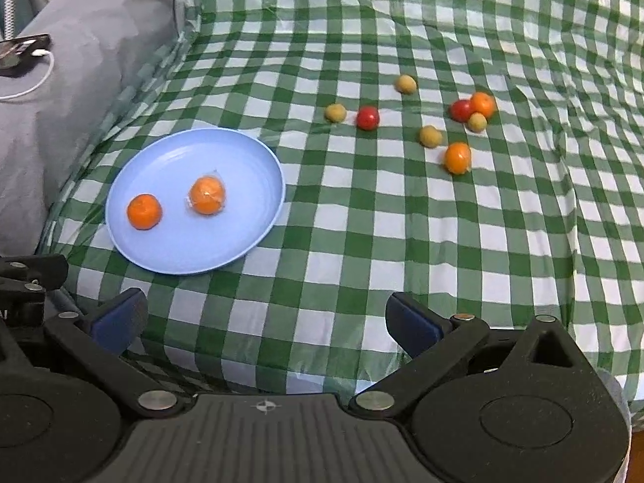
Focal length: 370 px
> Please work out how wide the blue plate is. (Unit: cm) Number only.
19.6
> How much distance separates the camera from the small orange at 145,211, in cm? Number only.
37.2
> closer one? the blue plate / the tomato at 367,119
blue plate
> I'm wondering how far the small orange at 145,211 is from the blue plate at 189,242. (Unit: cm) Number only.
5.7
